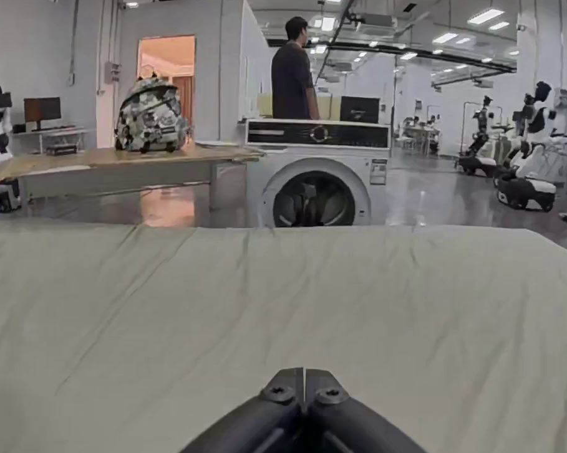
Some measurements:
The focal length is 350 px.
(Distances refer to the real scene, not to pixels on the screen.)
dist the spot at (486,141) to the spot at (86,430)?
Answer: 7.31 meters
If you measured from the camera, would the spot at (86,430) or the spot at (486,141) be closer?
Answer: The spot at (86,430)
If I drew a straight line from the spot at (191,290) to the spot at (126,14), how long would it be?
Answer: 7.00 meters
